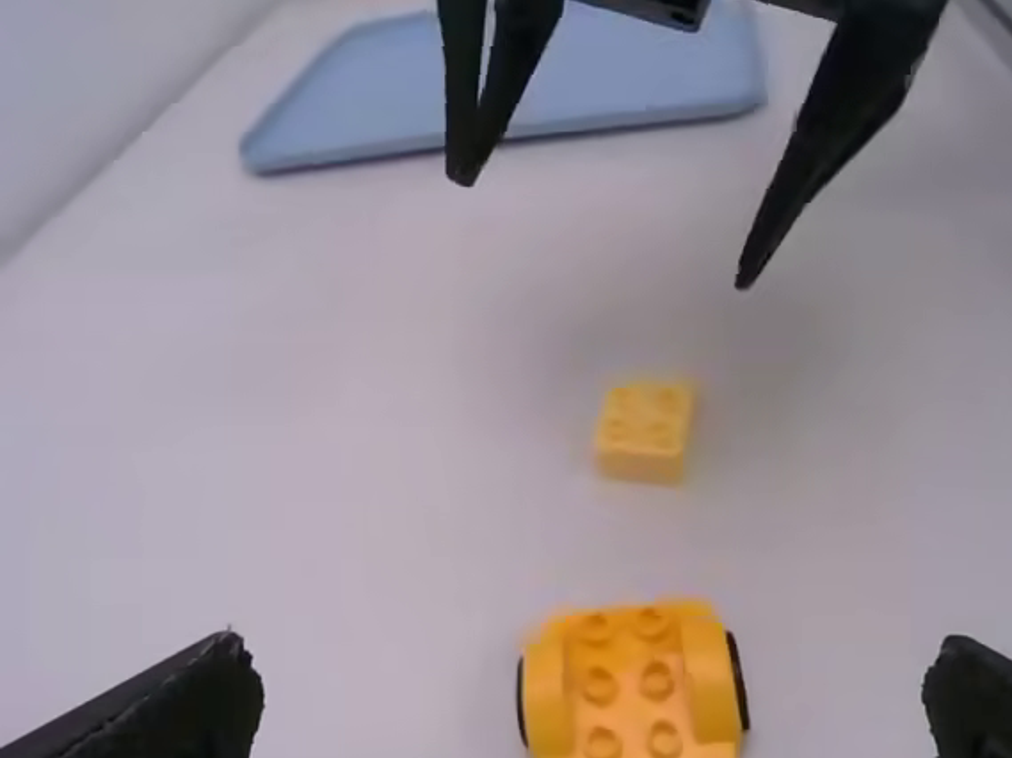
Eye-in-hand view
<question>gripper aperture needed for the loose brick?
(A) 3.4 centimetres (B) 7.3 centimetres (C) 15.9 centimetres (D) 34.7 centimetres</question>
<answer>A</answer>
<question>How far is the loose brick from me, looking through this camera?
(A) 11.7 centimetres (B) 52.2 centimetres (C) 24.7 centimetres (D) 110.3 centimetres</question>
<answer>C</answer>
